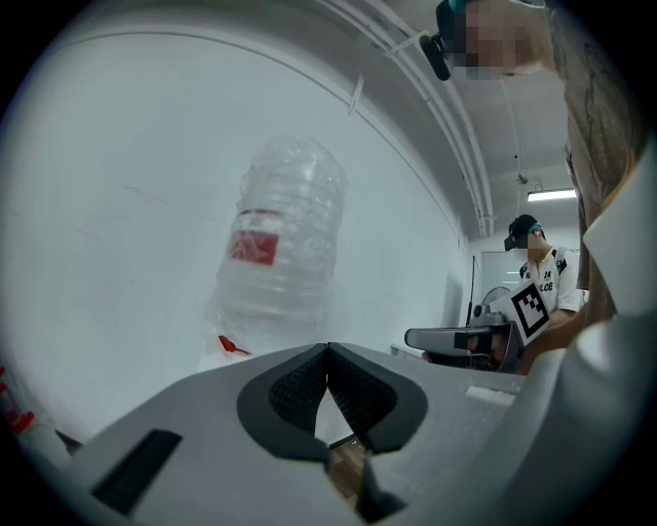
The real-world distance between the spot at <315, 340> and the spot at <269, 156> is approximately 635 mm.
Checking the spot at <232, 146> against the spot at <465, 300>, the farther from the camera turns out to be the spot at <465, 300>.
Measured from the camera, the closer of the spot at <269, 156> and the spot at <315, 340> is the spot at <269, 156>.
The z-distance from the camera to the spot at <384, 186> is 922 mm.
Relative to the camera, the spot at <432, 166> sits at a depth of 1581 mm.
